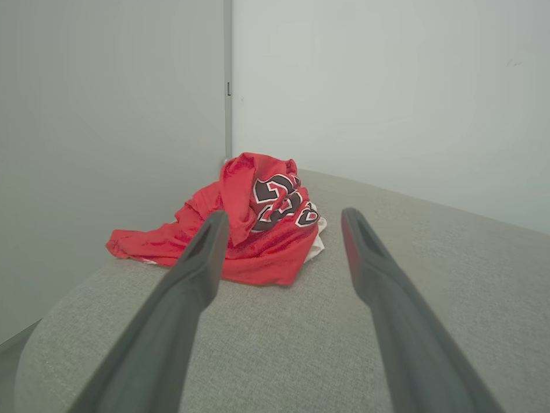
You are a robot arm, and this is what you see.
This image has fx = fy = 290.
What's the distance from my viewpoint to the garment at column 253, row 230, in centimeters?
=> 32
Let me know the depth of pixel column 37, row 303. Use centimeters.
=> 54
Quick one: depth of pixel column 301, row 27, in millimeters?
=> 662
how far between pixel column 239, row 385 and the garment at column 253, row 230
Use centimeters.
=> 15
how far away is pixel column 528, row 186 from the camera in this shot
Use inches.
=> 22
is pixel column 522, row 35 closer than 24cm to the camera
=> nope
